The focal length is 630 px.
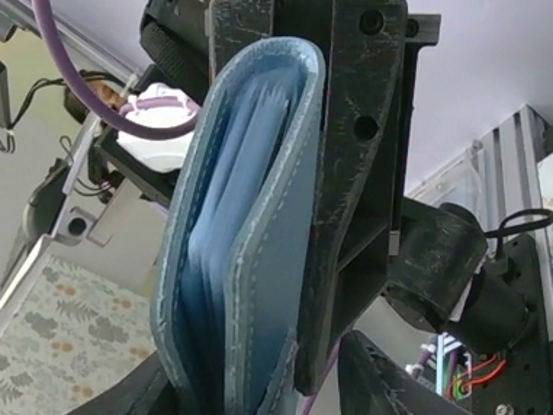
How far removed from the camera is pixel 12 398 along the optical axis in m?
1.970

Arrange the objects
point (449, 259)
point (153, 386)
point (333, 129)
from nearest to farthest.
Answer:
point (153, 386) < point (333, 129) < point (449, 259)

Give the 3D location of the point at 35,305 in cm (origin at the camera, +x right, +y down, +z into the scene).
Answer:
(-85.7, 35.0, 220.0)

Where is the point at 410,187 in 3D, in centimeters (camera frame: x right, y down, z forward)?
(17.8, -2.5, 84.7)

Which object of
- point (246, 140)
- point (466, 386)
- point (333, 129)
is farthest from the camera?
point (466, 386)

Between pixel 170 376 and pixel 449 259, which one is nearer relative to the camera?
pixel 170 376

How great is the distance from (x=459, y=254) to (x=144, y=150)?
0.267m

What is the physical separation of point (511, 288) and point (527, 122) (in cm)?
26.6

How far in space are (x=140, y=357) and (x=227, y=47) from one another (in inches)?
87.05

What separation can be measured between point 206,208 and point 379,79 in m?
0.105

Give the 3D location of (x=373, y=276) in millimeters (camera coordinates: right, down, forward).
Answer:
(35, 25, 229)

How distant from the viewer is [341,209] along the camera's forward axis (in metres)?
0.188

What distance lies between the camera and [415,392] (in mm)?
98

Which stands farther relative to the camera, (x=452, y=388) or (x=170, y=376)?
(x=452, y=388)

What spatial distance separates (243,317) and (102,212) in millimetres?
758

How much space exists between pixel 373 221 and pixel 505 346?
0.336 m

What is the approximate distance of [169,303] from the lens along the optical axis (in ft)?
0.347

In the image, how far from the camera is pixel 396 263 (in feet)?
1.524

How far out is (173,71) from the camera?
0.318 metres

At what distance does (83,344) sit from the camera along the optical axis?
7.215ft

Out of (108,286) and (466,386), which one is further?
(108,286)

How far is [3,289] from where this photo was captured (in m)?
0.944

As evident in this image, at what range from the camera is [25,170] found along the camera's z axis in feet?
7.985
